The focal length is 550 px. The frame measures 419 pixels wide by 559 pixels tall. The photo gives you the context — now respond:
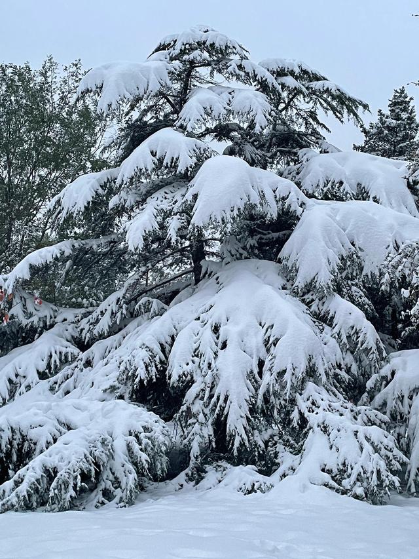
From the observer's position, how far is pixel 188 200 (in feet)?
23.4

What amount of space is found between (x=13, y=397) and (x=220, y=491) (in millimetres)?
4075

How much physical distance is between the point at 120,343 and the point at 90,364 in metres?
0.59

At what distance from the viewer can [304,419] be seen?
19.5ft

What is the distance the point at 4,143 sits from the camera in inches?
598

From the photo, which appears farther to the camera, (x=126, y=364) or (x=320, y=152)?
(x=320, y=152)

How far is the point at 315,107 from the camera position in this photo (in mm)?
10258

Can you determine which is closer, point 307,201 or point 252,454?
point 252,454

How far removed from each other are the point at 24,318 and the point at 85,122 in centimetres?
836

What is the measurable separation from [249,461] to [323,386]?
1.19 m

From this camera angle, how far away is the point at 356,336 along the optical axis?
20.9ft

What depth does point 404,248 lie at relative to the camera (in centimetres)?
534

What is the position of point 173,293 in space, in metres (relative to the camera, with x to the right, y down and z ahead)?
(-0.61, 0.23, 9.29)

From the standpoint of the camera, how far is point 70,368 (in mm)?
7957

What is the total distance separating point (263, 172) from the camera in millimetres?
7418

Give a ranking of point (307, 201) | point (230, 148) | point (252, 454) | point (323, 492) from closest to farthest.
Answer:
point (323, 492) → point (252, 454) → point (307, 201) → point (230, 148)

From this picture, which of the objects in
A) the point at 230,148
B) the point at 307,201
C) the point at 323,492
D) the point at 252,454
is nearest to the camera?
the point at 323,492

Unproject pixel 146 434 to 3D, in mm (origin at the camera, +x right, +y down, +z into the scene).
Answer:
(-625, 1545, 5523)

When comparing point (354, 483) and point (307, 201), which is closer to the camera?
point (354, 483)

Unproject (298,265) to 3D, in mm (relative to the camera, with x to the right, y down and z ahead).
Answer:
(1104, -170, 6824)

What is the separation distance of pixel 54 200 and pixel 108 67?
7.35 ft

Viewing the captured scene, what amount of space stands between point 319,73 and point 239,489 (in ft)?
25.3

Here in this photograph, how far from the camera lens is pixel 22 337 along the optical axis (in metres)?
9.86
